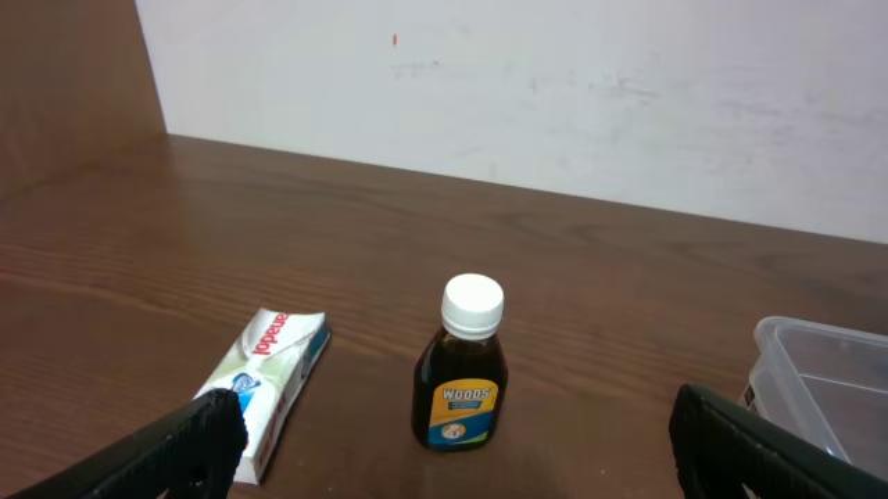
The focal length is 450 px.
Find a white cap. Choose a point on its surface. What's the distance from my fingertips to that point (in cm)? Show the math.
Where the fingertips would meet: pixel (444, 410), depth ≈ 9.5 cm
White cap: pixel (473, 291), depth ≈ 22.1 cm
Forward = object depth - fingertip depth = 22.1 - 9.5 = 12.6 cm
Right of the fingertips ≈ 1.3 cm
Down from the fingertips ≈ -1.4 cm
Distance = sqrt(forward^2 + right^2 + down^2) = sqrt(12.6^2 + 1.3^2 + (-1.4)^2) = 12.7 cm
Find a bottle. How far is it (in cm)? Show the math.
Pixel: (461, 374)
Edge pixels: (418, 360), (506, 364)
Span in pixels = sqrt((506 - 418)^2 + (364 - 360)^2) = 88 px
Real span ≈ 4.7 cm
Depth = focal length * real span / span in pixels = 450 * 4.7 / 88 = 24.0 cm
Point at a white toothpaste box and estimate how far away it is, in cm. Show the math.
Pixel: (267, 365)
Edge pixels: (218, 367), (292, 403)
Span in pixels = sqrt((292 - 218)^2 + (403 - 367)^2) = 82 px
Real span ≈ 5.0 cm
Depth = focal length * real span / span in pixels = 450 * 5.0 / 82 = 27.4 cm
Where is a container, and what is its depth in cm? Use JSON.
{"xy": [819, 376], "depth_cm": 24.9}
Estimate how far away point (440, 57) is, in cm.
54.2
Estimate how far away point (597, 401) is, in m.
0.31
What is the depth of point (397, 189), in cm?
57.2
